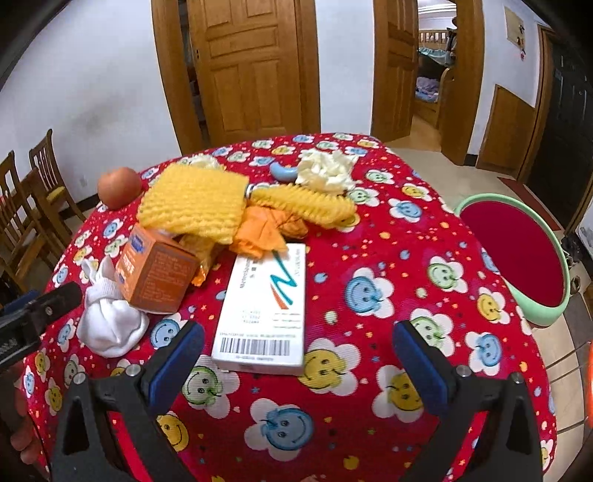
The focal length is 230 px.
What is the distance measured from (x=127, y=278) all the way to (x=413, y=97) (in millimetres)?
2522

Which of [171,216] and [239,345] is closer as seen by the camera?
[239,345]

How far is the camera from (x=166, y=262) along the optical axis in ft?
0.433

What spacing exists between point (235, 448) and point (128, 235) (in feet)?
0.836

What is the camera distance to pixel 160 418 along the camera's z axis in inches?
3.78

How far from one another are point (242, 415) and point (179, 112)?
5.345 ft

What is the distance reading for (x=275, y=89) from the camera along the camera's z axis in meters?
1.271

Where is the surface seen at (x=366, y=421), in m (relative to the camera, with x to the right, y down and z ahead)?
(0.039, 0.090, 0.098)

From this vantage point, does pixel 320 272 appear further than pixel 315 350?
Yes

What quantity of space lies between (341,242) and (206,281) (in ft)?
0.375

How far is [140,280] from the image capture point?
0.119 m

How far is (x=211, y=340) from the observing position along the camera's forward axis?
0.134 m

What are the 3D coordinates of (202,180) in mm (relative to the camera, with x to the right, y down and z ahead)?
(-74, -62, 162)

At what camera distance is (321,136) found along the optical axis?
0.371m

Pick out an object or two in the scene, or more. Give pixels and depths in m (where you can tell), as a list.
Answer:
- white flat box [265,308]: 0.127 m
- green-rimmed red bin [519,252]
- open doorway [430,67]

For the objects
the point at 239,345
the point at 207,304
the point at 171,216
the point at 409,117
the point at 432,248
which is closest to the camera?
the point at 239,345

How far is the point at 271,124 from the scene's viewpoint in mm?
1491

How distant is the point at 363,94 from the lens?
1138 millimetres
